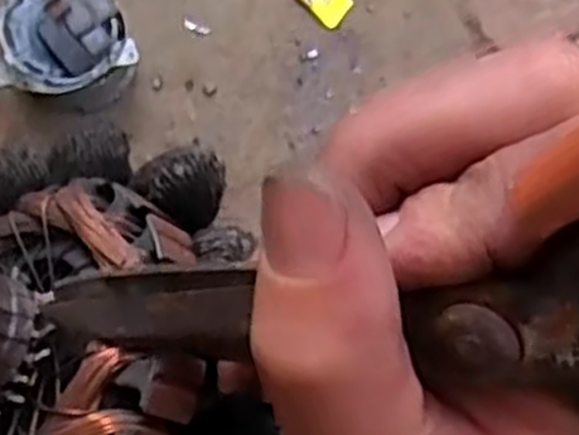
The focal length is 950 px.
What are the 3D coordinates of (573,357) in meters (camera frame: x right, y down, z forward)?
(0.039, 0.019, 0.133)

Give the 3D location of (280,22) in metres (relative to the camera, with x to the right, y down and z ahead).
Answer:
(-0.008, -0.175, 0.854)

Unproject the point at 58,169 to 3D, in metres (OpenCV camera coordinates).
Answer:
(-0.054, -0.011, 0.223)

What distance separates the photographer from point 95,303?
0.607 ft

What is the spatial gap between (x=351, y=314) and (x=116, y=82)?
0.709 m

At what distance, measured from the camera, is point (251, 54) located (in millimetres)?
844

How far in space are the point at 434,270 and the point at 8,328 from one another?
95 mm

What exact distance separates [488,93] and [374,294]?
0.034m

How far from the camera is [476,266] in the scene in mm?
133

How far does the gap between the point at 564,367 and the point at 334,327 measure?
3.3 cm

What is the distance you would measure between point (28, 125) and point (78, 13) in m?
0.119

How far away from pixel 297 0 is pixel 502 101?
2.427 ft

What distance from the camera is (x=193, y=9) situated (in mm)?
855

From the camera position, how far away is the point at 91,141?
22.1 cm

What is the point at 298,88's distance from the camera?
0.837 meters

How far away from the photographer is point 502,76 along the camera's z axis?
0.140 m

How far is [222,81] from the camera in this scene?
837mm

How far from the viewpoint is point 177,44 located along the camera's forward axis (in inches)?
33.27
